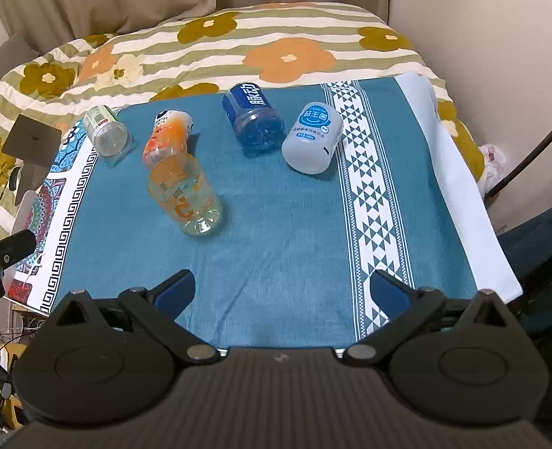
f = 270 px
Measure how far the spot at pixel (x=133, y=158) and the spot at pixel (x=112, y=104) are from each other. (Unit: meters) 0.582 m
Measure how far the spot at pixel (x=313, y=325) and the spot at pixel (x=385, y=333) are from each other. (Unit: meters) 0.212 m
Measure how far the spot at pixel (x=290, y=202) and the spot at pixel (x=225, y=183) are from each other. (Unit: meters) 0.088 m
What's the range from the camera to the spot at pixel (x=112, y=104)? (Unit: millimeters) 749 mm
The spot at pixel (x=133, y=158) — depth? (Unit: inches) 15.0 in
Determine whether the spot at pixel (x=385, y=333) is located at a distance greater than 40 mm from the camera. yes
